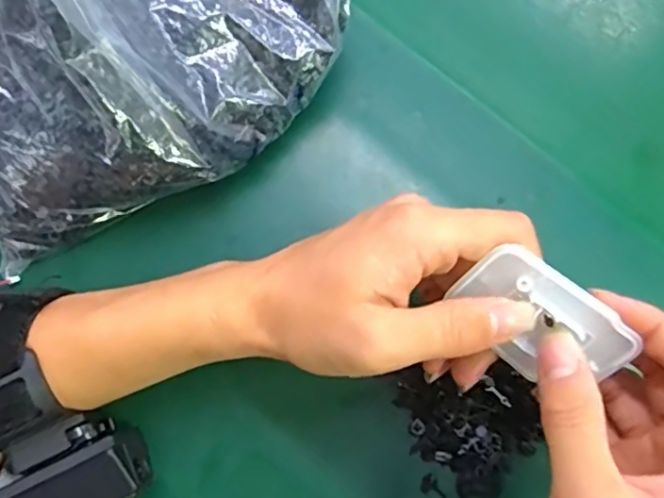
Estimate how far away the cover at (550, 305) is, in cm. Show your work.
Opposite edges: (469, 269), (612, 375)
True size ≈ 7.0 cm
Apparent size = √((612 - 469)² + (375 - 269)²) = 178 px
Focal length ≈ 590 px
Depth = focal length · true size / apparent size = 590 · 7.0 / 178 = 23.2 cm
